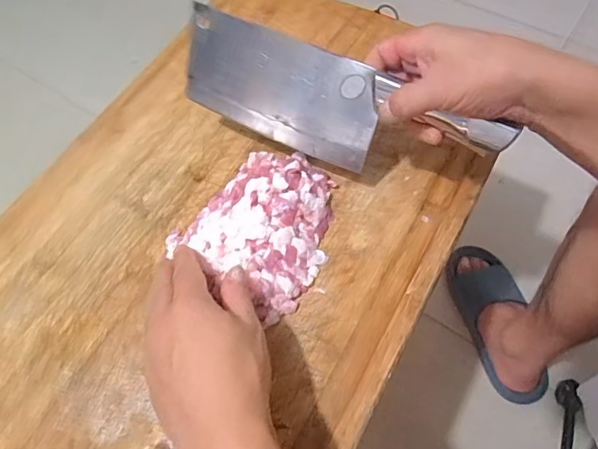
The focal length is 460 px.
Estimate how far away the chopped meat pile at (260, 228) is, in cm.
40.9
